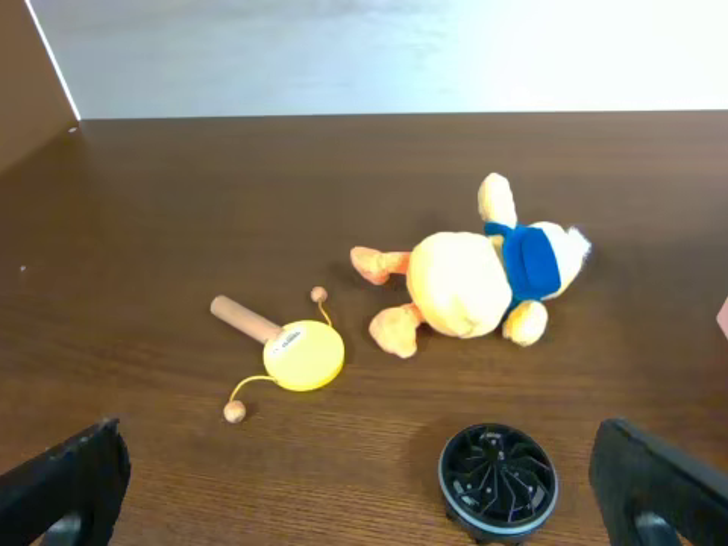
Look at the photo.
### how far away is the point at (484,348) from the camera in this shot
It's 12.2 inches away.

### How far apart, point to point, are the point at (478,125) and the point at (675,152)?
Approximately 7.9 inches.

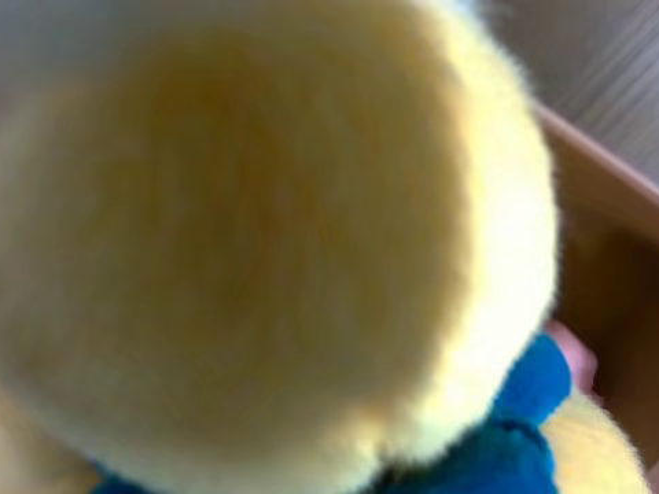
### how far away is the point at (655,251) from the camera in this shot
It's 10.8 inches away.

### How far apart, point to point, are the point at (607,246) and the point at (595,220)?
Approximately 0.7 inches.

